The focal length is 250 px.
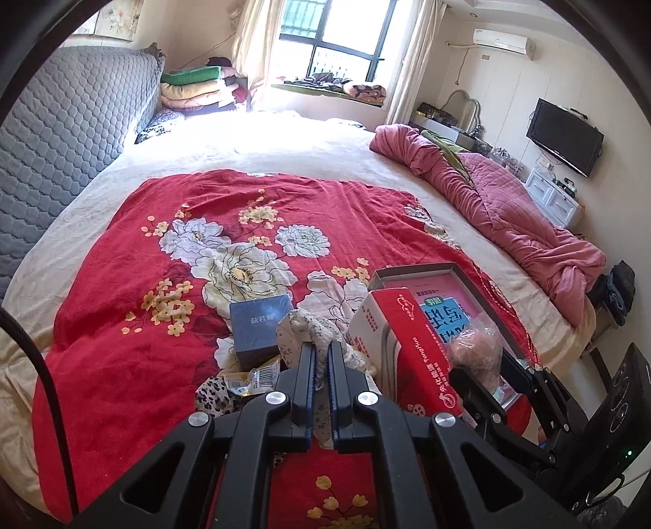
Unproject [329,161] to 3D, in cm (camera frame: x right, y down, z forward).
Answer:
(2.3, -45.8, 85.1)

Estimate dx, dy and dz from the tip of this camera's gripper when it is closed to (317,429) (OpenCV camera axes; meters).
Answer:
(-0.002, 0.036, -0.022)

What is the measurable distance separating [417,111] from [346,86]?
3.212ft

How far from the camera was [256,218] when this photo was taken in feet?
1.63

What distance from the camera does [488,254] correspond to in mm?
633

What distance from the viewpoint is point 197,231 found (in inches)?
17.26

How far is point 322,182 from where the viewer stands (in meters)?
0.68

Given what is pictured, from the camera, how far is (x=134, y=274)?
320 mm

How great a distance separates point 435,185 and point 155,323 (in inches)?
41.44

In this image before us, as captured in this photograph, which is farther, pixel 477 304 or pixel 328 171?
pixel 328 171

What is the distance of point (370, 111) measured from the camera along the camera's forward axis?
8.116 ft

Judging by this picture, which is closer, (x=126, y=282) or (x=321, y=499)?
(x=321, y=499)

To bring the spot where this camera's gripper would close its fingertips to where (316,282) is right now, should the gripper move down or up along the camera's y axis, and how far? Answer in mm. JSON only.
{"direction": "up", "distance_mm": 39}

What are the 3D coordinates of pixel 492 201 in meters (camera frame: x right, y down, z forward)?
(0.644, -0.318, 0.752)

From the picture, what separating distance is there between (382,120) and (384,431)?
3.37 metres

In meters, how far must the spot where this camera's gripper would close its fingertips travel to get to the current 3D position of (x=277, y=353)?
0.13

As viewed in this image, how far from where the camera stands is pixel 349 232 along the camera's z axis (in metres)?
0.53

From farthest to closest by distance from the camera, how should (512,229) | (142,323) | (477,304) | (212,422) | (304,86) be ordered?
(304,86) > (512,229) > (477,304) > (142,323) > (212,422)

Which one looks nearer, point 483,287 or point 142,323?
point 142,323

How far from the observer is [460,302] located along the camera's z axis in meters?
0.44

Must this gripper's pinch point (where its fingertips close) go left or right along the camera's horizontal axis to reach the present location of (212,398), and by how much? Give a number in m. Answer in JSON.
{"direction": "left", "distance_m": 0.107}

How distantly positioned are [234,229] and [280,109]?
98.56 inches

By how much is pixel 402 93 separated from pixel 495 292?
2.88m

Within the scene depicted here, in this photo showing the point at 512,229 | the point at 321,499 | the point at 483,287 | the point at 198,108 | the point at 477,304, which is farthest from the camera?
the point at 198,108

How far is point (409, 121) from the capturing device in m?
2.53

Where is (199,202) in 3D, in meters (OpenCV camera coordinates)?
(-0.276, -0.184, 0.488)

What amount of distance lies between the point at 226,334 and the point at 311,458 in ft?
0.63
